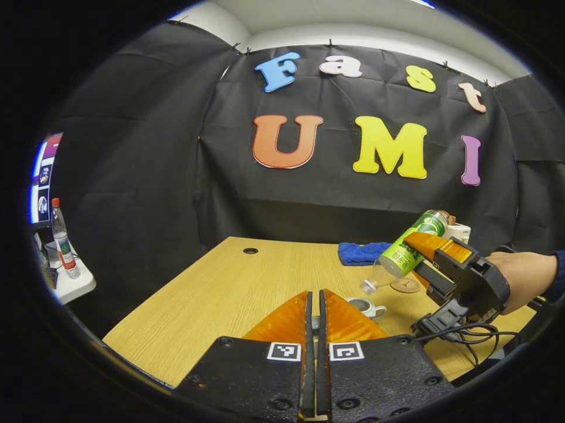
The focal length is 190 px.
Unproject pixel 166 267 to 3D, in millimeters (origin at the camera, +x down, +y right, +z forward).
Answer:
(274, -535, 696)

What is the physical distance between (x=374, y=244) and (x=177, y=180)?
86.8 centimetres

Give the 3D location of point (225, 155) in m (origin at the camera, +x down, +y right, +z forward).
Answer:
(-0.291, -0.275, 0.820)

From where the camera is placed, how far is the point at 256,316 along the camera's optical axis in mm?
298

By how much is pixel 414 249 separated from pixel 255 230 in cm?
69.5

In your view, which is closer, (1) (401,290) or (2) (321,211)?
(1) (401,290)

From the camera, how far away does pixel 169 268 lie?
27.90 inches

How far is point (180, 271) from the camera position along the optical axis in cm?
76.0

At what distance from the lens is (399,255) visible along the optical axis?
0.738 feet

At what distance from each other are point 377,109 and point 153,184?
1066 mm

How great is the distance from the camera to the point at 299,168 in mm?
776

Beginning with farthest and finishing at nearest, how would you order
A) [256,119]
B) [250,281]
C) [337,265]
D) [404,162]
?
[256,119]
[404,162]
[337,265]
[250,281]

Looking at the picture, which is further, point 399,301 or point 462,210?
point 462,210

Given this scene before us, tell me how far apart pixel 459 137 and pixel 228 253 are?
4.118 feet

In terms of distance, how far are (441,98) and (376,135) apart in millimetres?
624

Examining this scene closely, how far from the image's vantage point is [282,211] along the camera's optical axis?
0.791 m

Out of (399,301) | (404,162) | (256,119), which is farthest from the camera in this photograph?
(256,119)

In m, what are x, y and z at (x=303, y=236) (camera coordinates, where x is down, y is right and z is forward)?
(0.120, 0.087, 0.785)

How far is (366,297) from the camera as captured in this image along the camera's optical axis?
0.354 m

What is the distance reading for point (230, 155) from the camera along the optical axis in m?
0.819

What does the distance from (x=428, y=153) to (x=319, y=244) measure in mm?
698

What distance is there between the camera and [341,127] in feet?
2.443
